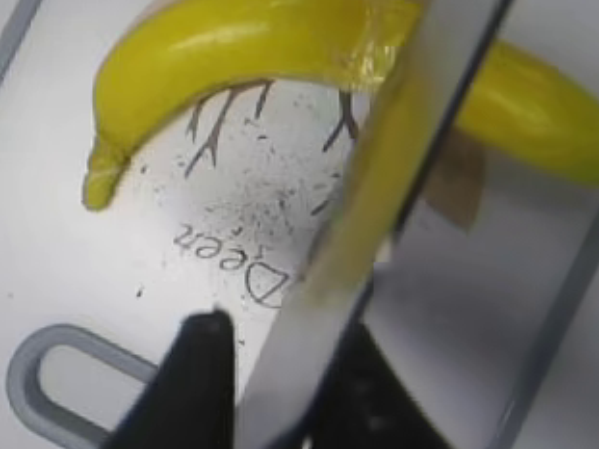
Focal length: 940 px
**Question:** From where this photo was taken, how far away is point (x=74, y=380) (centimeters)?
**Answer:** ~34.4 centimeters

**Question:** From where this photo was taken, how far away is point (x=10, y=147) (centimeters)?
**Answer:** ~33.3 centimeters

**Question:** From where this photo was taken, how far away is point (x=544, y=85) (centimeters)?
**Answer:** ~29.9 centimeters

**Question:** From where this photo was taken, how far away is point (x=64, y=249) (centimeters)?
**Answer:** ~33.6 centimeters

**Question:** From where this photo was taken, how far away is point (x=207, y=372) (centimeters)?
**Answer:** ~10.2 centimeters

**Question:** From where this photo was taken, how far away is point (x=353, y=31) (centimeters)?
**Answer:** ~29.8 centimeters

